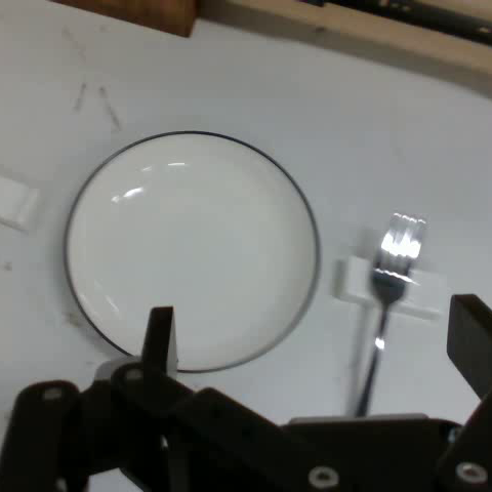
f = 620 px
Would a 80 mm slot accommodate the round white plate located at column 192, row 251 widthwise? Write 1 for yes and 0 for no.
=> 0
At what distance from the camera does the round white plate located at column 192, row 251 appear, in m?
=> 0.468
